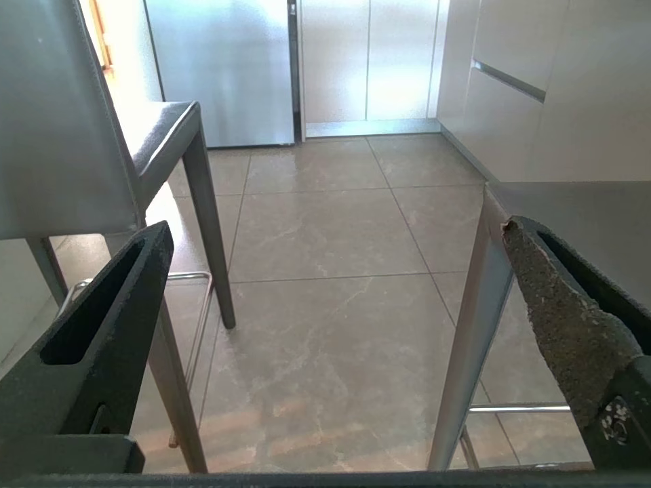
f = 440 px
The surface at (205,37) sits 1.939 metres from the camera.
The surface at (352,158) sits 2.081 metres from the camera.
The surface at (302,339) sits 1.068 metres from the camera.
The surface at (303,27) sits 2.000 metres from the camera.
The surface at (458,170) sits 1.933 metres from the camera.
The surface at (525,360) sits 1.000 metres from the camera.
